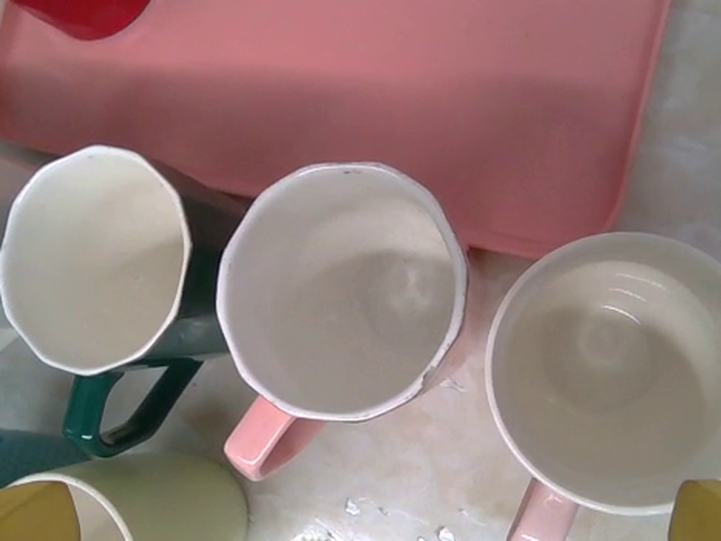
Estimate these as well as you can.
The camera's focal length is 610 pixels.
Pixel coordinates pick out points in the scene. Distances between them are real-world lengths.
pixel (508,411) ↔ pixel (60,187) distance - 19cm
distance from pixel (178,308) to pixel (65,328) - 6cm
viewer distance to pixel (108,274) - 26cm
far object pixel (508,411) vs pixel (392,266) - Pixel (392,266)
